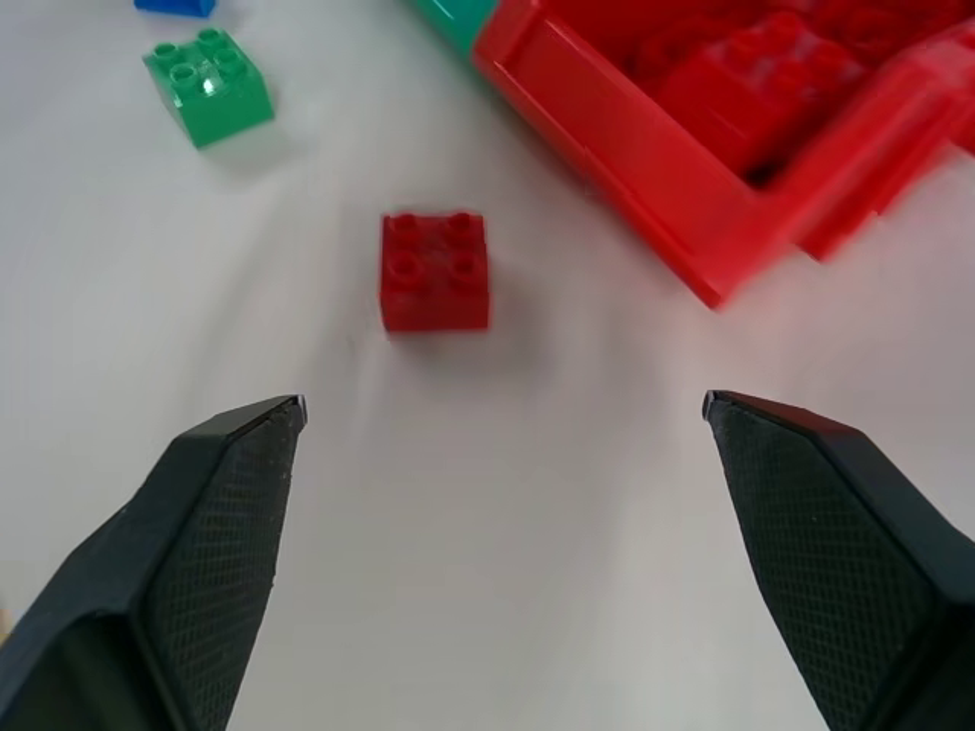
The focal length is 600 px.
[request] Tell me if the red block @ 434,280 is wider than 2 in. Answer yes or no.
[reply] no
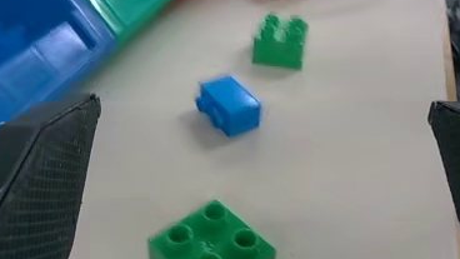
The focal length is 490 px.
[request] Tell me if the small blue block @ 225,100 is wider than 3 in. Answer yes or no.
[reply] no
